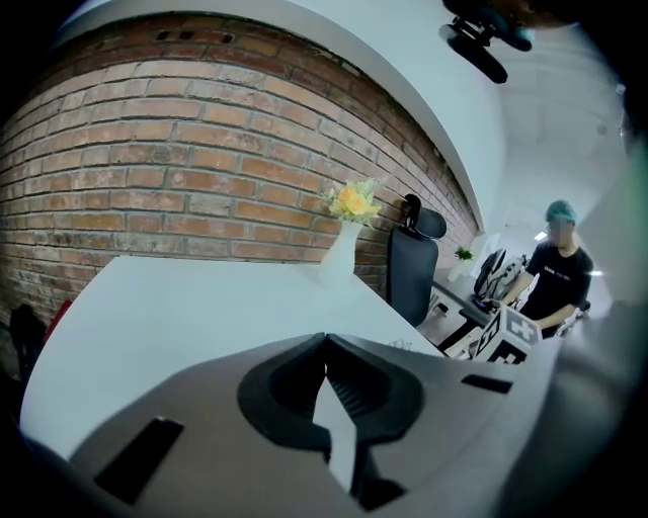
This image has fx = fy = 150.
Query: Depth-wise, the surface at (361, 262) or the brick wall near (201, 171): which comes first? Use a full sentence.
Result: Weighing the surface at (361, 262) against the brick wall near (201, 171) for camera distance, the nearer is the brick wall near (201, 171).
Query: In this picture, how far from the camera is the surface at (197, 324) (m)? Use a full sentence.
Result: The surface at (197, 324) appears at a camera distance of 0.210 meters.
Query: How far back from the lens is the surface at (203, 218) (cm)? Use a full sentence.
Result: Along the camera's viewing axis, the surface at (203, 218) is 33.6 centimeters out.
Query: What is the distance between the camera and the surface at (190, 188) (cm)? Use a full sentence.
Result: From the lens, the surface at (190, 188) is about 29.1 centimeters away.
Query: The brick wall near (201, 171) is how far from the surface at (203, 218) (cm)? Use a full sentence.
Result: As the crow flies, the surface at (203, 218) to the brick wall near (201, 171) is 12.0 centimeters.
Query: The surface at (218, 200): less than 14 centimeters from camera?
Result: Nope.
